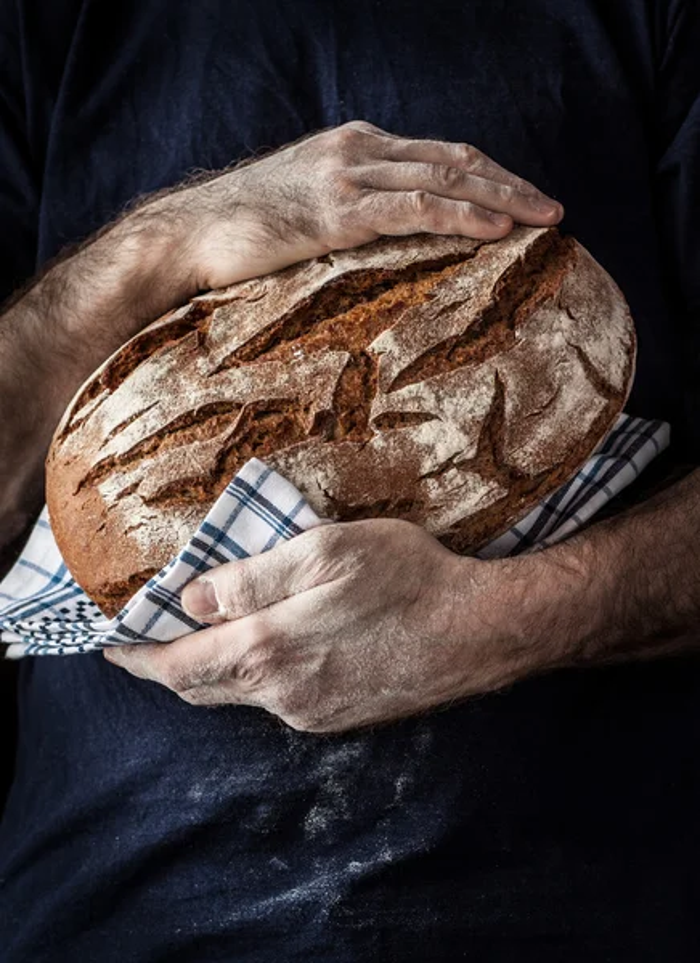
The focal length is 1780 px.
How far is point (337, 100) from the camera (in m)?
0.976
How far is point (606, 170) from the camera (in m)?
0.966
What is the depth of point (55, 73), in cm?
103.6
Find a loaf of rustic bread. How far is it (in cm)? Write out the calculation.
Location: (350, 397)
Endpoints: (47, 479), (630, 325)
Apparent size = √((630 - 47)² + (479 - 325)²) = 603 px
Actual size ≈ 27.5 cm
Distance from the camera = focal length × actual size / apparent size = 1780 × 27.5 / 603 = 81.2 cm
